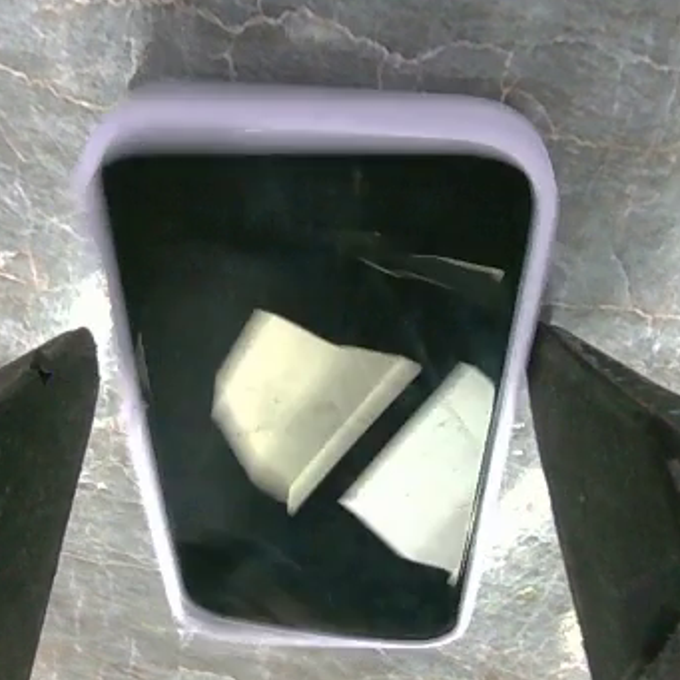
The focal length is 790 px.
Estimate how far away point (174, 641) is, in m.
0.24
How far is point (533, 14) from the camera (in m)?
0.11
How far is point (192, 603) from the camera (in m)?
0.19
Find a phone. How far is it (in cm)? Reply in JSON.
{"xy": [320, 401], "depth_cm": 14.3}
